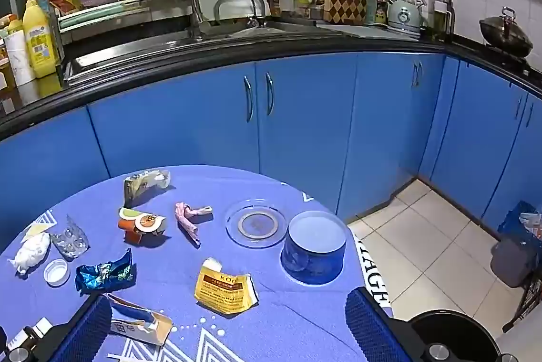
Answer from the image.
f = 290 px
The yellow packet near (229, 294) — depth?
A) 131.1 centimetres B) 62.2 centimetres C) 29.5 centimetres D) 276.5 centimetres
C)
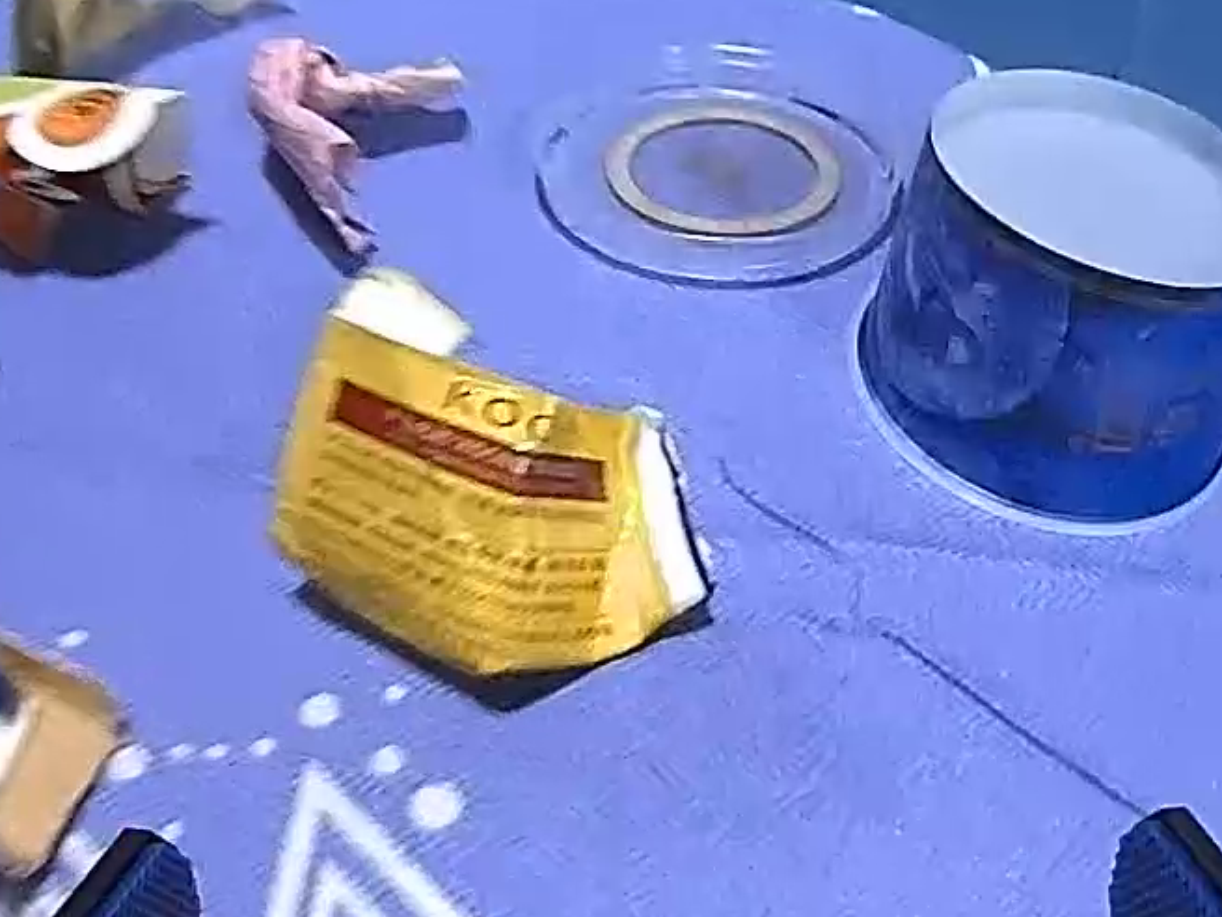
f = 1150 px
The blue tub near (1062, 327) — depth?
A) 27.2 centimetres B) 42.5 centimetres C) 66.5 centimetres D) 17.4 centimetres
D)
